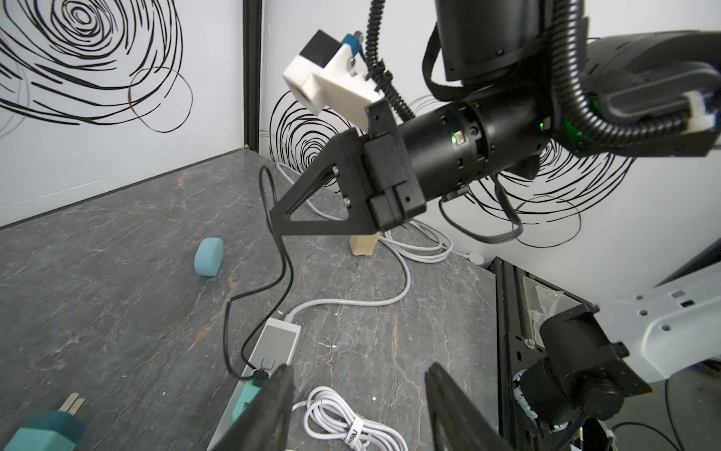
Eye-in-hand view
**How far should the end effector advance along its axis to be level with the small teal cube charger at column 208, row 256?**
To be level with the small teal cube charger at column 208, row 256, the gripper must still advance 24.3 cm.

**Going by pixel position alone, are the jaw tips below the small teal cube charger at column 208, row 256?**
Yes.

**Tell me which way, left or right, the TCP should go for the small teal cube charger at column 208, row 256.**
With the gripper as reference, the small teal cube charger at column 208, row 256 sits to the left.

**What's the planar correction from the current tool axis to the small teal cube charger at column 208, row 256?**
Aligning the claw with the small teal cube charger at column 208, row 256 in the gripper's own frame takes 21.3 cm to the left and 10.7 cm down.

